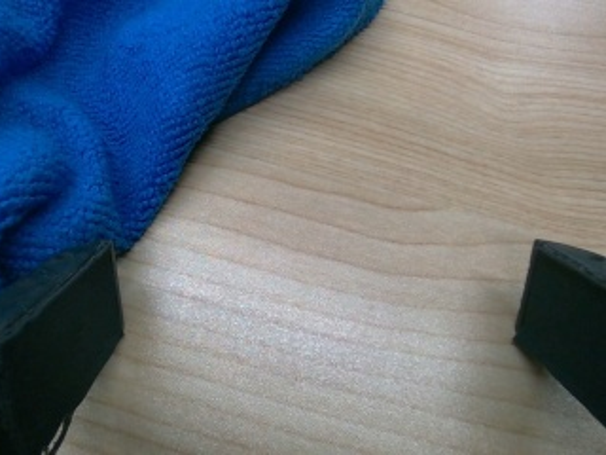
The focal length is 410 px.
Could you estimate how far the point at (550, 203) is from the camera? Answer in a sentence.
Its depth is about 11.5 centimeters.

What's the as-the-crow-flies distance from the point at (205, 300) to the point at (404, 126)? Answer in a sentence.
They're about 7.7 centimeters apart.

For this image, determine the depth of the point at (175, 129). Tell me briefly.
About 10.2 centimeters from the camera.

